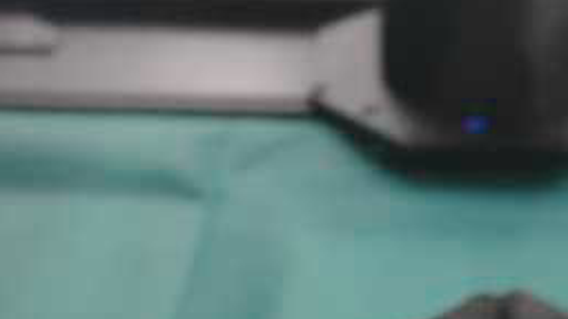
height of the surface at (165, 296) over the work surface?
0 mm
